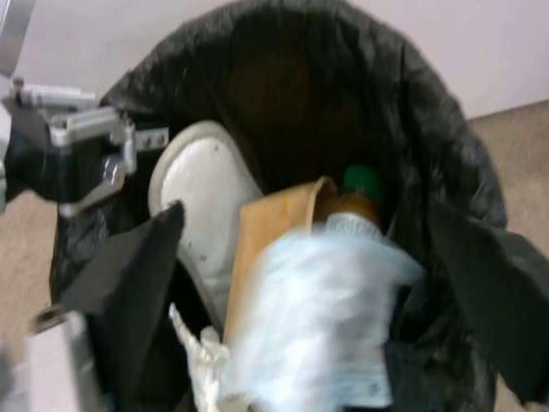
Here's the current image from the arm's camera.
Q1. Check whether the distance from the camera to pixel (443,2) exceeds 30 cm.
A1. yes

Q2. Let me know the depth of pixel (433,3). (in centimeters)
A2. 44.9 cm

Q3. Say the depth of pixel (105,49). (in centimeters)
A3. 41.6 cm

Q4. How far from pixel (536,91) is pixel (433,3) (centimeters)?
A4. 35.0 cm

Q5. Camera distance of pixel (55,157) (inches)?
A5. 6.3 in

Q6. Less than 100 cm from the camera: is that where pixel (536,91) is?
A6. yes

